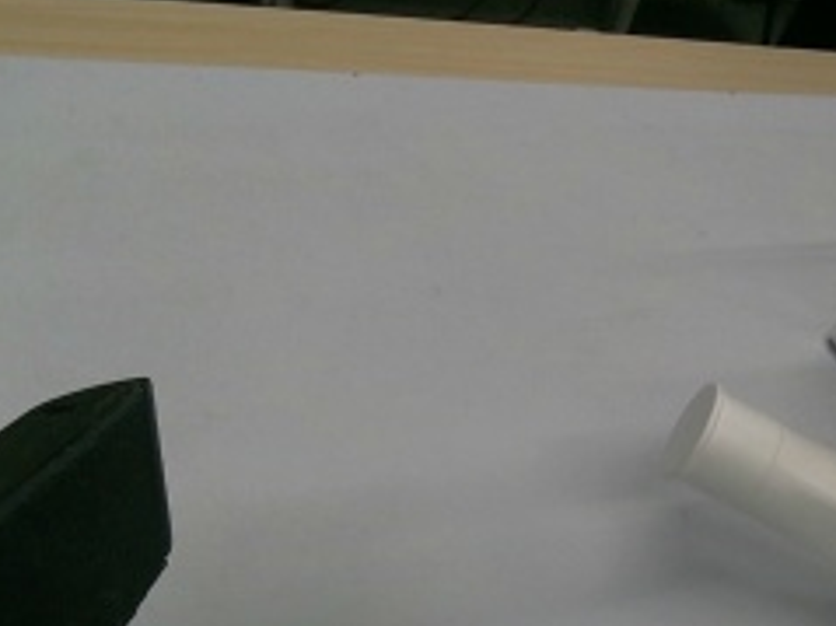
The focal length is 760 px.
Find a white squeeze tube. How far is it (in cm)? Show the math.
Position in the image: (785, 477)
Edges: (781, 530), (824, 450)
Span in pixels = √((824 − 781)² + (530 − 450)²) = 91 px
Actual span ≈ 2.3 cm
Depth = focal length × actual span / span in pixels = 760 × 2.3 / 91 = 19.2 cm
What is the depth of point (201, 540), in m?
0.180
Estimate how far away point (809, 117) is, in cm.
39.9
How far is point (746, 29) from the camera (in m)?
2.057
